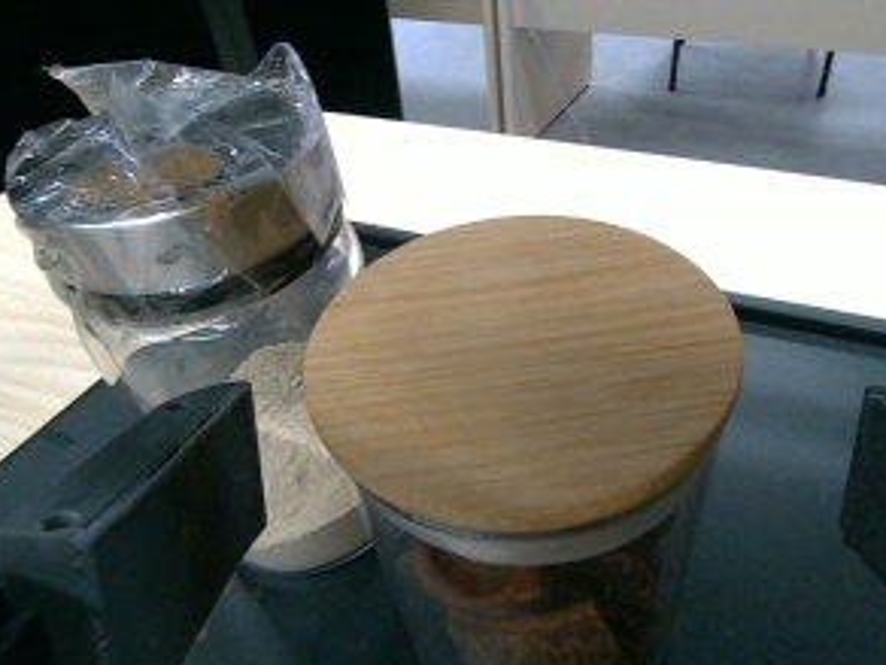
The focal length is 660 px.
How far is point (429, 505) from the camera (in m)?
0.084
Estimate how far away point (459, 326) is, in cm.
10.6
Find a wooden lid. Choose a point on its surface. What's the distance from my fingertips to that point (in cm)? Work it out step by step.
Where the fingertips would meet: at (539, 403), depth: about 11.2 cm
Wooden lid: at (526, 353), depth: about 10.0 cm
Forward = object depth - fingertip depth = 10.0 - 11.2 = -1.2 cm
Right of the fingertips: about -0.3 cm
Down from the fingertips: about -0.8 cm
Total distance = sqrt(forward^2 + right^2 + down^2) = sqrt((-1.2)^2 + (-0.3)^2 + (-0.8)^2) = 1.5 cm
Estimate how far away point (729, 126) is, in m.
1.778
